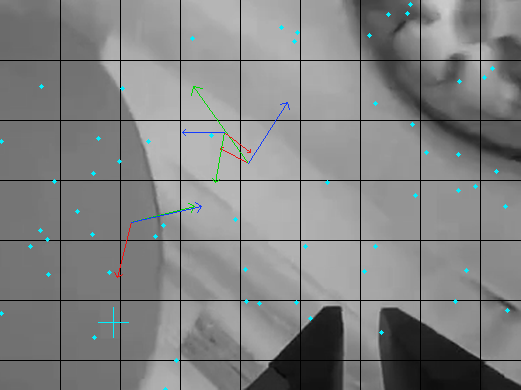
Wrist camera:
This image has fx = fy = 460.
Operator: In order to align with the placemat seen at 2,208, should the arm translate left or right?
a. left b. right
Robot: a
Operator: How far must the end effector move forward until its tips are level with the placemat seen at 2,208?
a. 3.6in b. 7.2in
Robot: b
